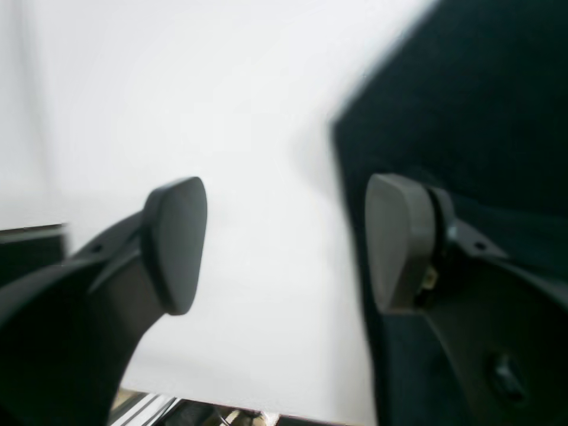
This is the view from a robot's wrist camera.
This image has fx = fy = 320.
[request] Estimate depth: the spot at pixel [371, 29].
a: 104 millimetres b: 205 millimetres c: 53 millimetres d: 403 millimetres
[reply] b: 205 millimetres
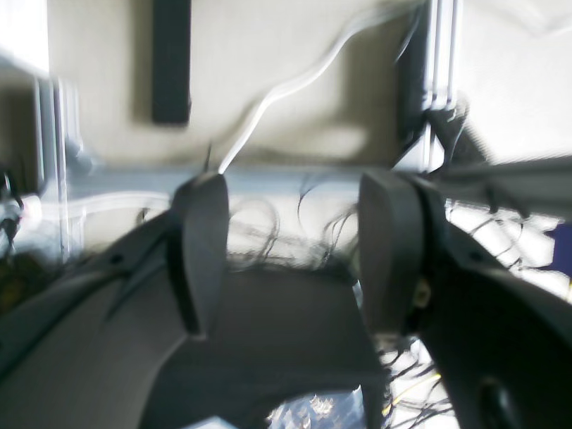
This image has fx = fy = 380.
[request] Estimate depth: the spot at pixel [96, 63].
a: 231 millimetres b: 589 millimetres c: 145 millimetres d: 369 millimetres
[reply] d: 369 millimetres
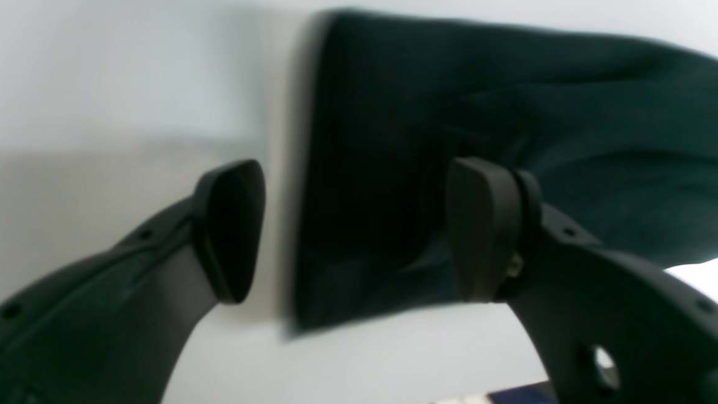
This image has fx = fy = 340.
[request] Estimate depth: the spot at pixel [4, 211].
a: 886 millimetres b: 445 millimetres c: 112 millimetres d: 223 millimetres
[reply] c: 112 millimetres
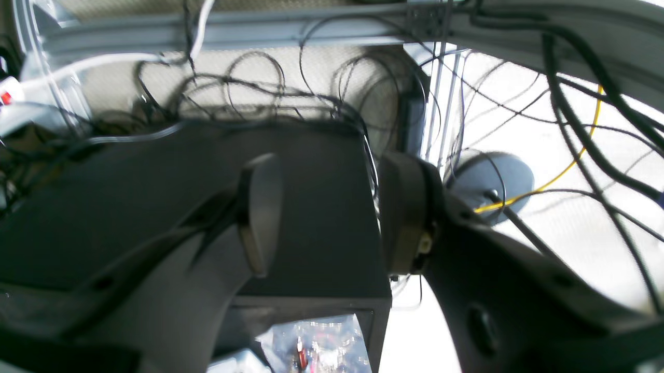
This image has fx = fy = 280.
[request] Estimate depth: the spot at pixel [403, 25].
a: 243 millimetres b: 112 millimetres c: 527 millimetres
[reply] c: 527 millimetres
